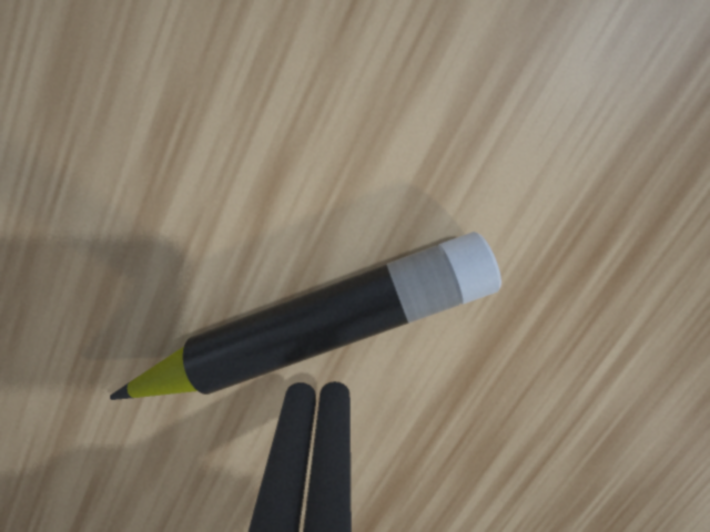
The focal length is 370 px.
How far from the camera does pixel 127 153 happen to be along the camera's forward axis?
10.4 centimetres

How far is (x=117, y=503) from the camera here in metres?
0.135

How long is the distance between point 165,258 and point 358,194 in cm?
6.2

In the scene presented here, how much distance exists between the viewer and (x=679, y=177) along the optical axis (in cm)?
10.6

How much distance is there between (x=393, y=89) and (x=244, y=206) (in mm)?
53

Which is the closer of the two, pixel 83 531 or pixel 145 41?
pixel 145 41

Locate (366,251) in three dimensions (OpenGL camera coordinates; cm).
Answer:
(0.4, 0.5, -11.2)

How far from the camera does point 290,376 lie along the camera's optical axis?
0.401ft

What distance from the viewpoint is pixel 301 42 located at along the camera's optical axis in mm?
97

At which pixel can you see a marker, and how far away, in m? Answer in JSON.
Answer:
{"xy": [325, 319], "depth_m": 0.098}

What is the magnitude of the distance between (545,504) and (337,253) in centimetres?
12.2

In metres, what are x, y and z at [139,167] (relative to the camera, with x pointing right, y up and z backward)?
(-0.062, 0.028, -0.105)

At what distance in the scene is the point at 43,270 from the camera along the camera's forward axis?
0.370 ft

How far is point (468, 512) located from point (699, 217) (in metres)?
0.125

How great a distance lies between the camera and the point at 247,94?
3.95 inches

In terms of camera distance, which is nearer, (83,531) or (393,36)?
(393,36)

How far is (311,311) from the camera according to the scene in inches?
3.92
